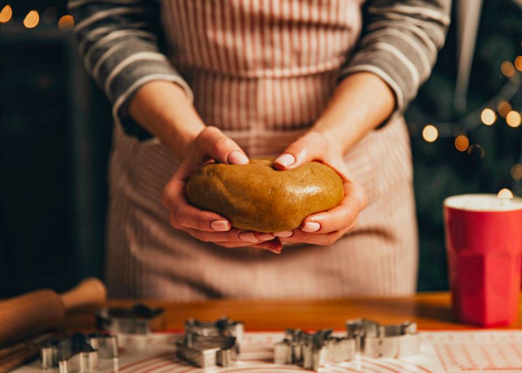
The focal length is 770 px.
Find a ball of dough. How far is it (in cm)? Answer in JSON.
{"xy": [265, 193], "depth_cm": 70.7}
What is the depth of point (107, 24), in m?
1.008
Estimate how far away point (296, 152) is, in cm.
73.8
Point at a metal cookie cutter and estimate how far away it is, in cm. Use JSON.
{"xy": [384, 338], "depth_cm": 76.0}
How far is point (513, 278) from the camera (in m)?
0.832
